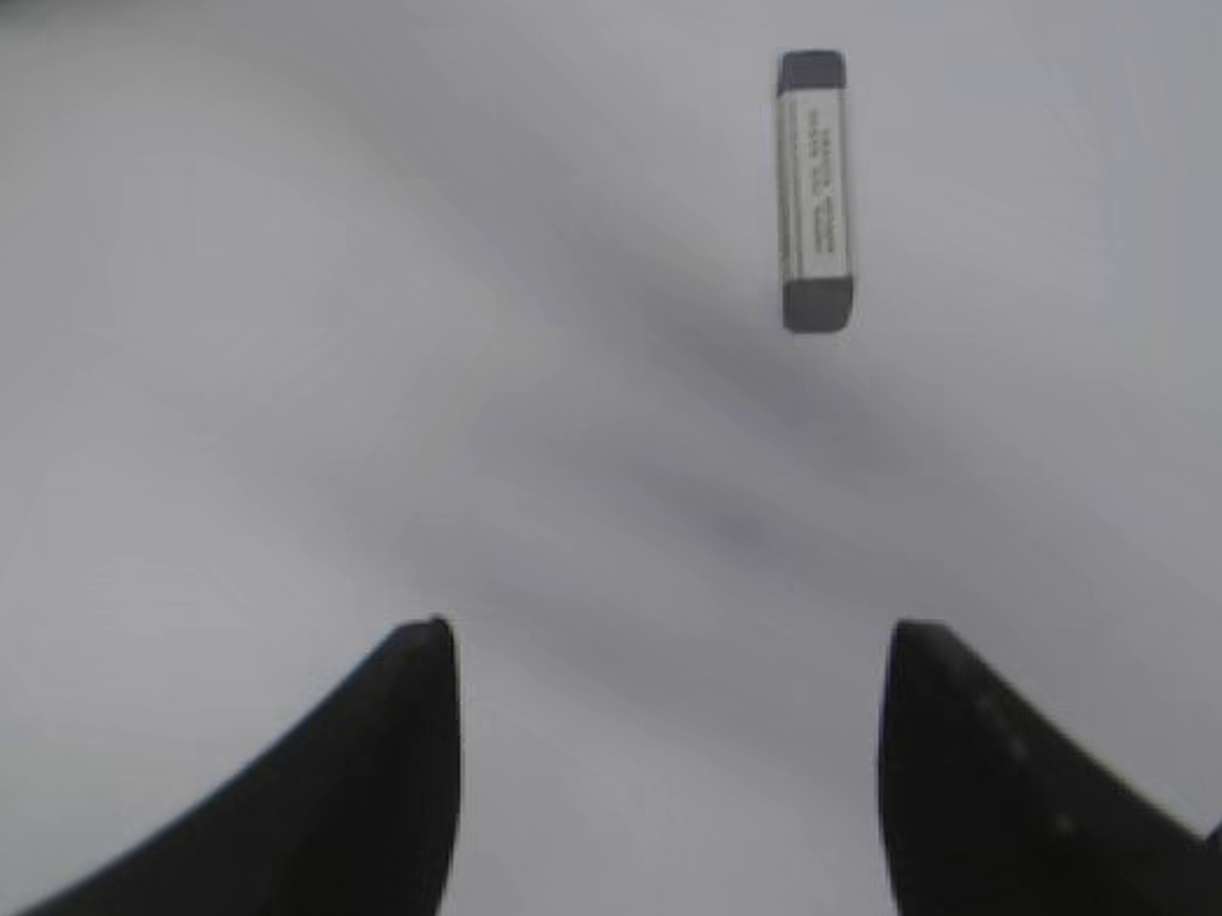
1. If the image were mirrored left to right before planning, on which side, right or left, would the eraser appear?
left
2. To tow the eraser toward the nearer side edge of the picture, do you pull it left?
no
